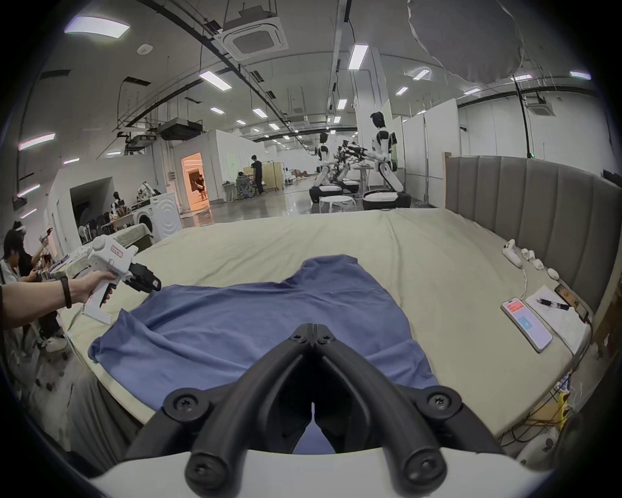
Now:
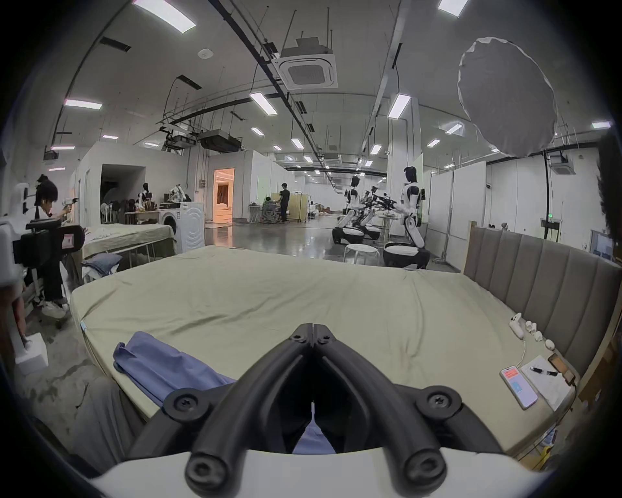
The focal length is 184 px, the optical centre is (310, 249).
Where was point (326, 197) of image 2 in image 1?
[300, 161]
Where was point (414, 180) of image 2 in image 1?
[382, 125]
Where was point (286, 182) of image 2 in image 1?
[256, 153]
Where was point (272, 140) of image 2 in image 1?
[234, 116]
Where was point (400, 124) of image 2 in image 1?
[362, 74]
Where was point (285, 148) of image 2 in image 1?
[248, 120]
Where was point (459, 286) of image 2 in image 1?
[441, 219]
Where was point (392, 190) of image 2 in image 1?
[364, 142]
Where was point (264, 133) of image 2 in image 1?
[224, 110]
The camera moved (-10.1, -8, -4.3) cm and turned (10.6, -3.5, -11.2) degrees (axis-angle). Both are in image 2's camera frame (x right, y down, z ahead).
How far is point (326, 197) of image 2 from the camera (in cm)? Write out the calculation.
In image 1: (300, 161)
Lens distortion: small
Corrected for the turn = (300, 161) rotated by (-10.6, 3.5, 11.2) degrees = (324, 200)
Parallax in y = 200 − 197 = 3 px, too small to triangulate
Estimated depth ≈ 808.4 cm
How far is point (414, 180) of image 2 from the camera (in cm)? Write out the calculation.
In image 1: (382, 125)
Lens distortion: too large to triangulate
Estimated depth ≈ 233.5 cm
